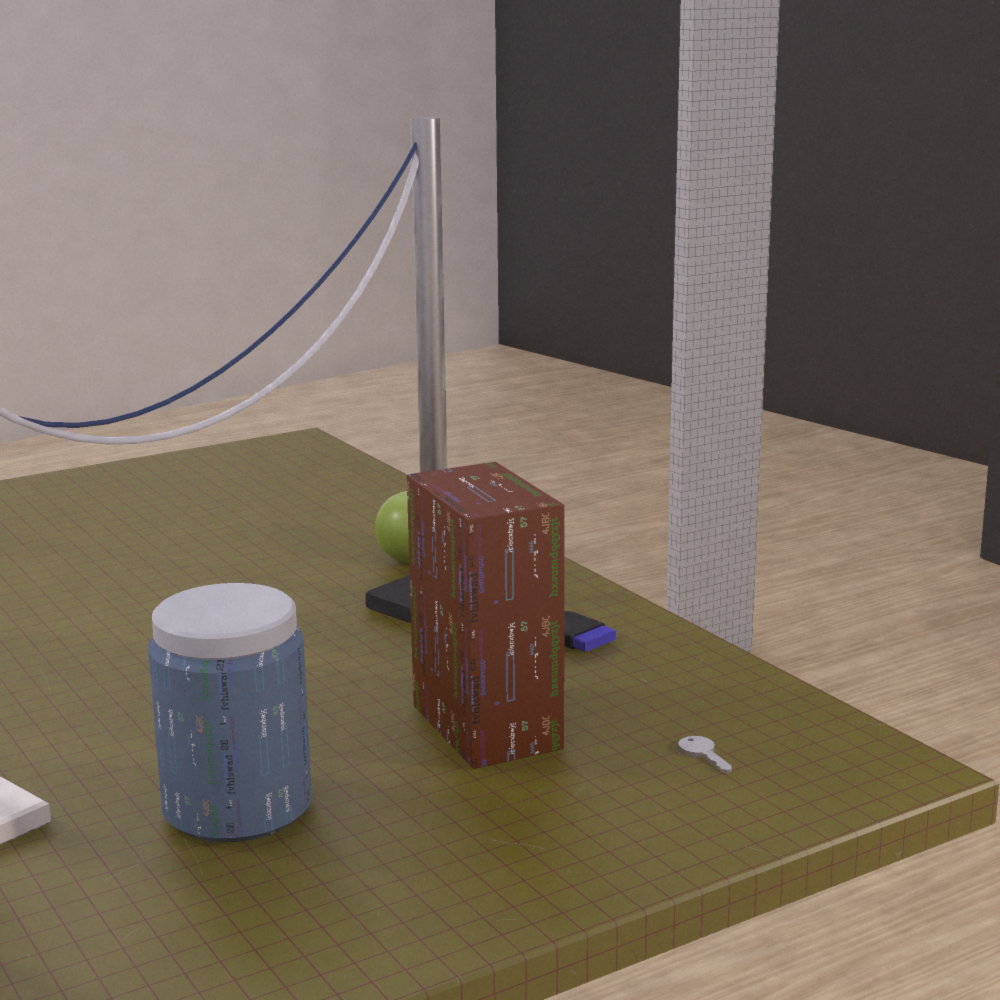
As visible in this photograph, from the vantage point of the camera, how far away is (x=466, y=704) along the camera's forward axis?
3.148 feet

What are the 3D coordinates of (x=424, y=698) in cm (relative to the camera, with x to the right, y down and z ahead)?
(-4.8, 12.7, 102.6)

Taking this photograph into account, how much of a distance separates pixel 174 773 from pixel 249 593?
0.107m

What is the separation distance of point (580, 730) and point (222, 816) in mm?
246

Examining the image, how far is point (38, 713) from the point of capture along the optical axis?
1.045 metres

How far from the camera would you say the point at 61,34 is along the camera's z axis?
3.856 meters

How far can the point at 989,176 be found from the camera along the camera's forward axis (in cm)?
357.0

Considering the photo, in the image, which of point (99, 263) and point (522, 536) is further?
point (99, 263)

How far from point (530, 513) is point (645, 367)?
3.634 m

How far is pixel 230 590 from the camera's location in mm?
908

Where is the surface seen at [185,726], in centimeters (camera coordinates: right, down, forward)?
(-16.9, 12.2, 86.4)

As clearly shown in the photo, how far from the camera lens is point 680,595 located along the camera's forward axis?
2.616 meters

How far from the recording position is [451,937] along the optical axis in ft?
2.620

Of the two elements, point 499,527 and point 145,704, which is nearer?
point 499,527

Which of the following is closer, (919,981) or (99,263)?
(919,981)

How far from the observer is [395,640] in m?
1.153

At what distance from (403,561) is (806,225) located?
2.916 meters
